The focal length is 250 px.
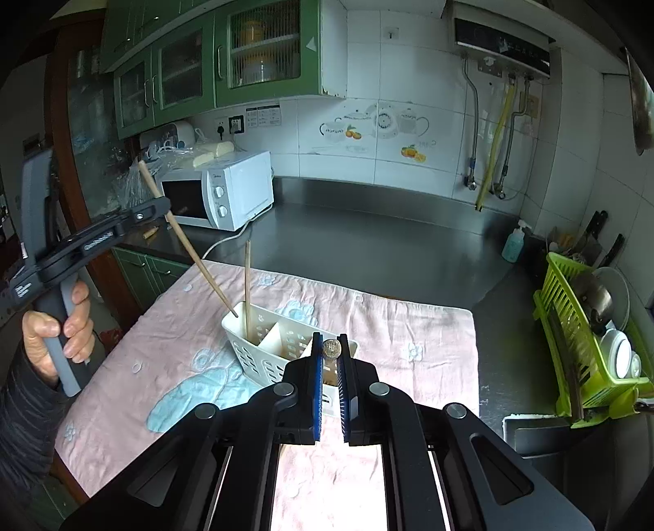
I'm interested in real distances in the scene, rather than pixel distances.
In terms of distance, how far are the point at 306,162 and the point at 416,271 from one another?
66.7 centimetres

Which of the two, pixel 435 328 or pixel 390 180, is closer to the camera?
pixel 435 328

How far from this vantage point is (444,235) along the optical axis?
0.896 meters

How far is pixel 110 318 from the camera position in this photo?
1.253 metres

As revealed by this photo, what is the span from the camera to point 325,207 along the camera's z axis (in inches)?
42.04

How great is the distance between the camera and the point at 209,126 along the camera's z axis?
993 mm

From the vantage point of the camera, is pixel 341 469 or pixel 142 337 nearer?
pixel 341 469

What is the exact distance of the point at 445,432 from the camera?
5.7cm

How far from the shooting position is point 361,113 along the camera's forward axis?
2.675 ft

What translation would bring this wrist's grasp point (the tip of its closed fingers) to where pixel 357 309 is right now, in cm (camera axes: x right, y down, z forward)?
(7.0, 3.3, 43.9)

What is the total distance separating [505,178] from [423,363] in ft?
2.682

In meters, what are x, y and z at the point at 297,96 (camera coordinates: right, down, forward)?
(-0.083, -0.523, 0.584)

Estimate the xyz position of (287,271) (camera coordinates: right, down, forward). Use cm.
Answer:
(-10.7, -1.9, 70.2)

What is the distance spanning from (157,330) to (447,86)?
3.899 ft

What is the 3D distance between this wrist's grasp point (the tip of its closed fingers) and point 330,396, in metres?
0.187

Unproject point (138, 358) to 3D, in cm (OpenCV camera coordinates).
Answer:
(-42.0, 18.1, 42.8)

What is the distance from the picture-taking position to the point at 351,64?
2.270 feet

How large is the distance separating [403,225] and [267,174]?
0.598 meters

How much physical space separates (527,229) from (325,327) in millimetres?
812

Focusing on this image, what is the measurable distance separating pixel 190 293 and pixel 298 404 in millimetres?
641

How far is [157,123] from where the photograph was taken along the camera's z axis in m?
0.719

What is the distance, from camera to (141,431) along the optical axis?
30.3 centimetres

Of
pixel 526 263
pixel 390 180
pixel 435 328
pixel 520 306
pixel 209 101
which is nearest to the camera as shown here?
pixel 435 328

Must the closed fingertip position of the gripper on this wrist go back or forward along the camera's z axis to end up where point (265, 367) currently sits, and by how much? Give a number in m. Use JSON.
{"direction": "forward", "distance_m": 0.215}

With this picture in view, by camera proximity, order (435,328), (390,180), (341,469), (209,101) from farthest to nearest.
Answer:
(390,180)
(209,101)
(435,328)
(341,469)

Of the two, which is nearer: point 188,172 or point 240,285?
point 240,285

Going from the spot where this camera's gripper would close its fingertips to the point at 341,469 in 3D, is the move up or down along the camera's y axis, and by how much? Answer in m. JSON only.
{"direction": "down", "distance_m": 0.250}
